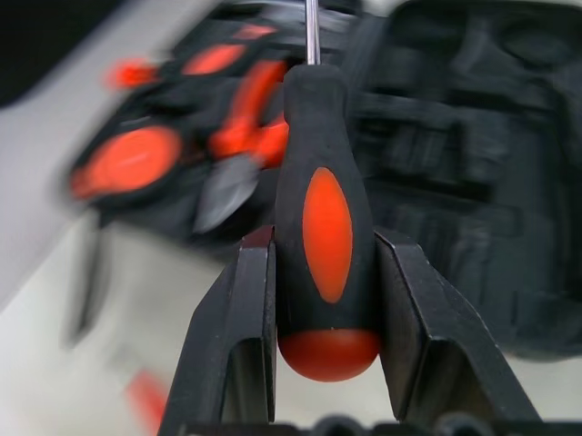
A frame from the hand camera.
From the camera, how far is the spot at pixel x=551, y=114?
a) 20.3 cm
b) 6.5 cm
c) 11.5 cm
a
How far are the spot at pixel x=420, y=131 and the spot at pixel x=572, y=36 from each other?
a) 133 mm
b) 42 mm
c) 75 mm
a
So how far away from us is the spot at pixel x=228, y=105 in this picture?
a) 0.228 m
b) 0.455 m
a
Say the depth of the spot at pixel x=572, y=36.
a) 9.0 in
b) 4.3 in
a
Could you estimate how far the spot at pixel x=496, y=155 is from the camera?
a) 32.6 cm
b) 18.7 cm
b
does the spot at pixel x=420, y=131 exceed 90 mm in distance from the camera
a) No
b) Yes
b
